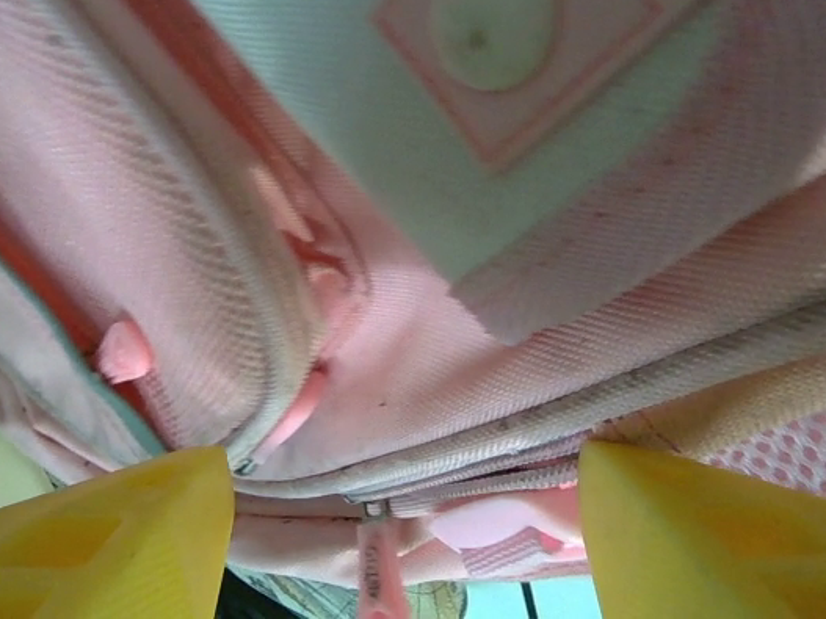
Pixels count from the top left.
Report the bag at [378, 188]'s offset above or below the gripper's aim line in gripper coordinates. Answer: Up: 1.6 in.
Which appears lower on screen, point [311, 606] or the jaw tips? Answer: Point [311, 606].
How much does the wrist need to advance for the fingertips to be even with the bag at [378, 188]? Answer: 0.5 in.
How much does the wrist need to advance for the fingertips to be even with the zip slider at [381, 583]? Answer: 0.9 in.
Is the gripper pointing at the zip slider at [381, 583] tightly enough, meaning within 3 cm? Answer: No.
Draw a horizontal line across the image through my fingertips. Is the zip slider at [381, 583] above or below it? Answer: Below.
